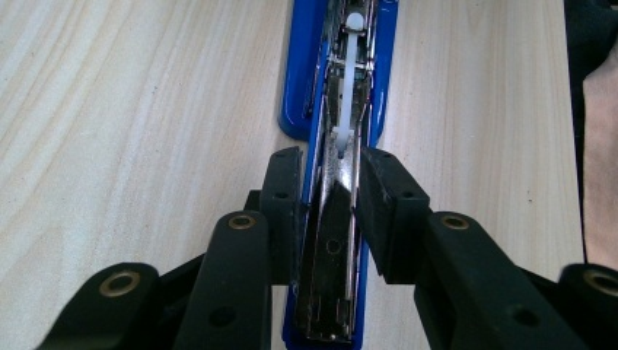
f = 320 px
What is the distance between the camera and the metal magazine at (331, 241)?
9.0 cm
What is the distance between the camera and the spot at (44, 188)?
12.7 cm
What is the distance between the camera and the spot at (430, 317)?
7.0 cm
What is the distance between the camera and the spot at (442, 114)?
16.8 cm
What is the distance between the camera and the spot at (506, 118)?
17.4 cm
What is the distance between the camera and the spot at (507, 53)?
18.8 cm
